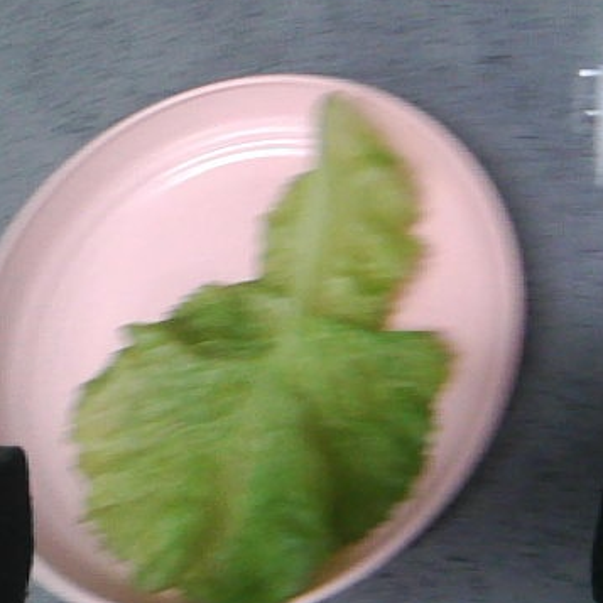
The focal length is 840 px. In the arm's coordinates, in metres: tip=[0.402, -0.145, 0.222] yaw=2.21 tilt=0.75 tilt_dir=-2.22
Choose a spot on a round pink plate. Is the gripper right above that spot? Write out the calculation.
Round pink plate: at (119, 244)
Spot straight below the gripper: (438, 570)
Offset right in the image ≈ -0.124 m
Offset up in the image ≈ 0.125 m
Image right, in the arm's axes = (cos(yaw), sin(yaw)) = (cos(2.21), sin(2.21)) = (-0.597, 0.803)
Image up, in the arm's axes = (-sin(yaw), cos(yaw)) = (-0.803, -0.597)
Move = offset right × image right + offset up × image up = -0.124 × (-0.597, 0.803) + 0.125 × (-0.803, -0.597) = (-0.026, -0.174) m
Goal = tip + move = (0.402, -0.145) + (-0.026, -0.174) = (0.376, -0.319) m
Length of the move = √((-0.026)² + (-0.174)²) = 0.176 m
Lined up (within 0.02 m)? 0.176 ≥ 0.02, so no
